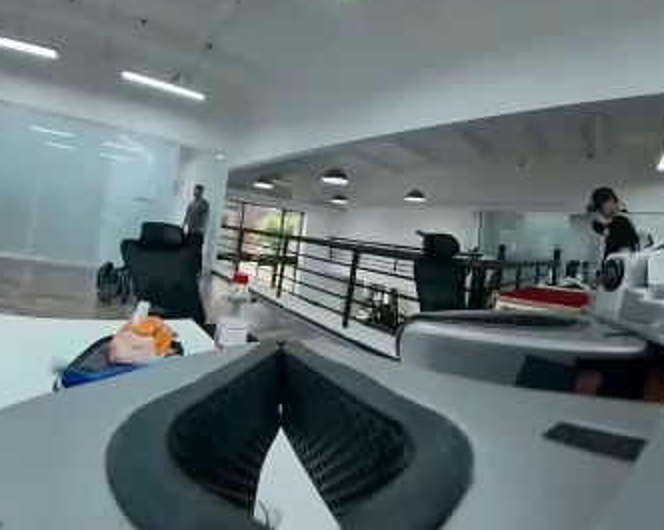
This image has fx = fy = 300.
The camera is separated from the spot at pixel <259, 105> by 4.54 m.
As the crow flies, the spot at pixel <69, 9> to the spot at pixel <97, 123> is 1.84 m.
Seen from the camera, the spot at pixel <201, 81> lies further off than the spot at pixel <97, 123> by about 0.79 m.
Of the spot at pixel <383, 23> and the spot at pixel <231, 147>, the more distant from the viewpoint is the spot at pixel <231, 147>.
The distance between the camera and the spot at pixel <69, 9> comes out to 2.17 m.
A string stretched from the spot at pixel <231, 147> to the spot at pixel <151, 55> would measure 2.24 m.
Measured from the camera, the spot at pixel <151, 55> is 3.51 m away.
